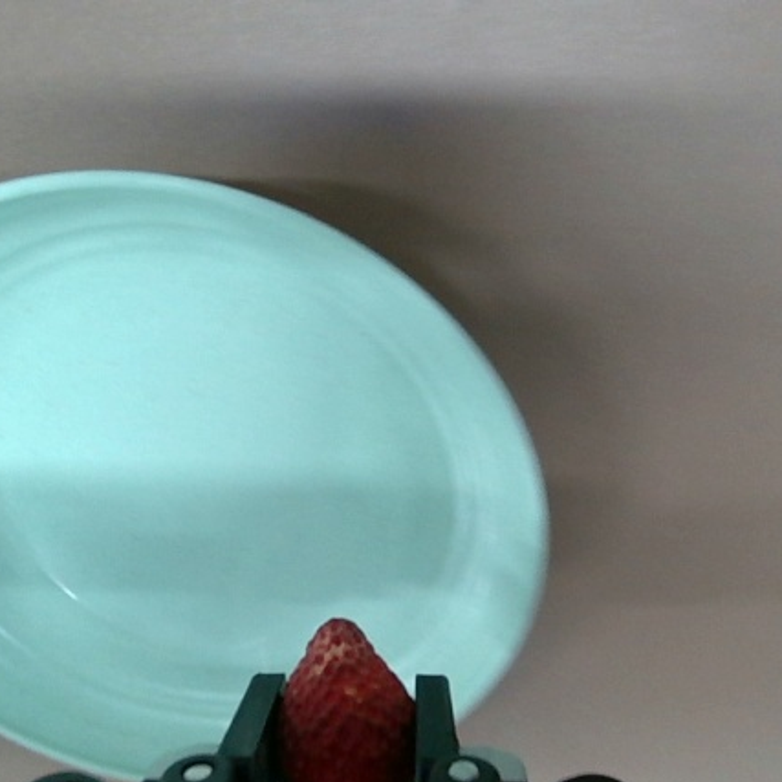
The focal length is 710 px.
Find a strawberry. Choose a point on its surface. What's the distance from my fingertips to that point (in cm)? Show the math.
Where the fingertips would meet: pixel (347, 715), depth ≈ 16.4 cm
Strawberry: pixel (345, 711), depth ≈ 13.9 cm
Forward = object depth - fingertip depth = 13.9 - 16.4 = -2.5 cm
Right of the fingertips ≈ 0.1 cm
Down from the fingertips ≈ -1.1 cm
Distance = sqrt(forward^2 + right^2 + down^2) = sqrt((-2.5)^2 + 0.1^2 + (-1.1)^2) = 2.7 cm
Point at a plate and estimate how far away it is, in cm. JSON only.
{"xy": [151, 460], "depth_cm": 20.6}
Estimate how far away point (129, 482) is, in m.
0.21
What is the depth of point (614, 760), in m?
0.27
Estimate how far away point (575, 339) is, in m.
0.19
